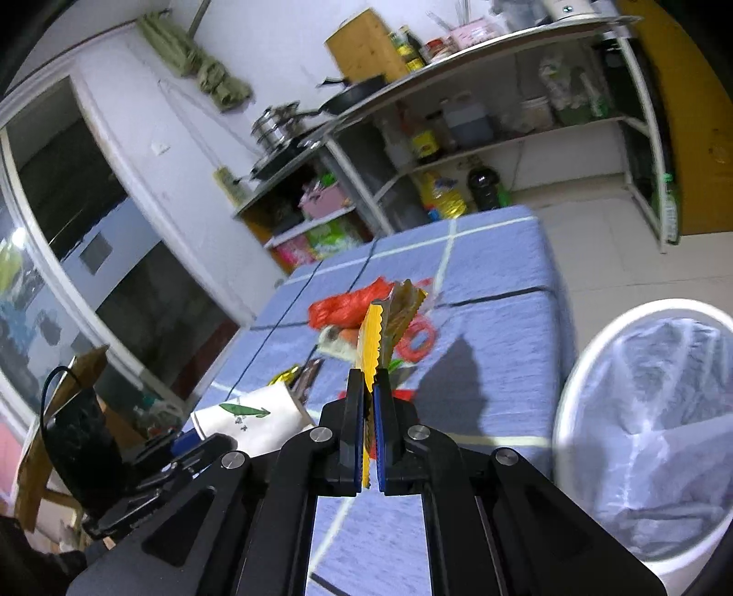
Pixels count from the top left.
From where the picture was taken, the spot at [169, 331] is about 2.582 m away.
Of the spot at [172, 409] and the spot at [598, 227], the camera is farther from the spot at [172, 409].
The spot at [169, 331] lies at a distance from the spot at [172, 409] of about 1.963 m.
The segment joining the spot at [267, 443] and the spot at [598, 227] has a length of 1.183 m.
Given the spot at [267, 443] and the spot at [137, 292], the farther one from the lens is the spot at [137, 292].
Measured from the camera, the spot at [319, 250] is 1.366 m away.
The camera sees the spot at [460, 444] at a depth of 0.190 m.
